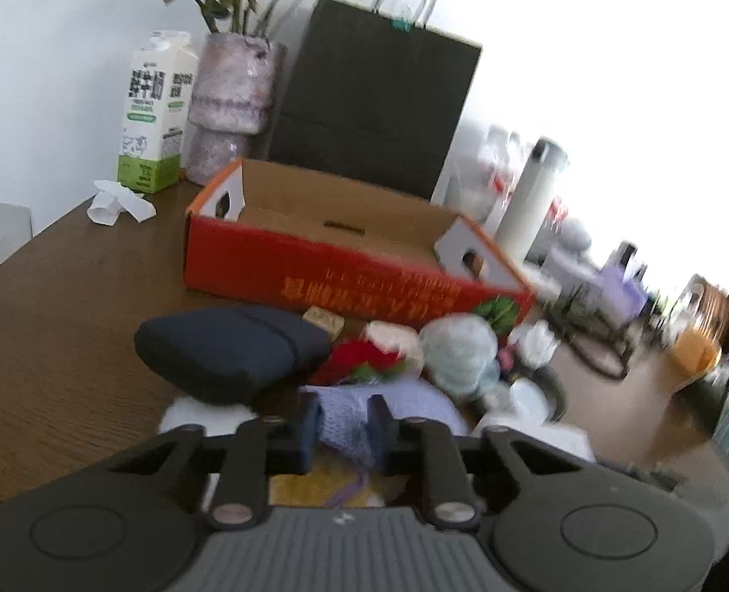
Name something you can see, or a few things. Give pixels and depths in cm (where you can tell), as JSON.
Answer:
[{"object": "knitted lilac cloth", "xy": [349, 417]}, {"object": "red box", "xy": [349, 274], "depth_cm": 30.7}]

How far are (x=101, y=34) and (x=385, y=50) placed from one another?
0.527 meters

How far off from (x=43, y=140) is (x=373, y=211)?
0.709m

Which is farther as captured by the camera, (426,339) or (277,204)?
(277,204)

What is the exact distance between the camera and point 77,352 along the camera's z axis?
20.5 centimetres

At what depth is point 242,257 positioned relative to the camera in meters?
0.288

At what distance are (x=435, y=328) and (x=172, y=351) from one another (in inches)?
7.36

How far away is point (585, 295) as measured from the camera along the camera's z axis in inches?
21.69

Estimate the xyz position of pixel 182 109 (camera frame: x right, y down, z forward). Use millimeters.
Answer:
(-250, -263, 439)

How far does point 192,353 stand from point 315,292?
0.525ft

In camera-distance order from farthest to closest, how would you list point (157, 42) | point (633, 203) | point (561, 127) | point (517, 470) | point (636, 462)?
point (633, 203) > point (561, 127) > point (157, 42) > point (636, 462) > point (517, 470)

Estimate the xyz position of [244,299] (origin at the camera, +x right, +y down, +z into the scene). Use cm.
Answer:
(-10.2, 0.2, 31.1)

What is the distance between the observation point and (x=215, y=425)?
0.152 meters

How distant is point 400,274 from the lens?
31.1 cm

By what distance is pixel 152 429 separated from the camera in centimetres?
18.4

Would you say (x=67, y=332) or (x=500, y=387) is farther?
(x=500, y=387)

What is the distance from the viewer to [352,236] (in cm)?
51.2

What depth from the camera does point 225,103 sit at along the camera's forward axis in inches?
17.89
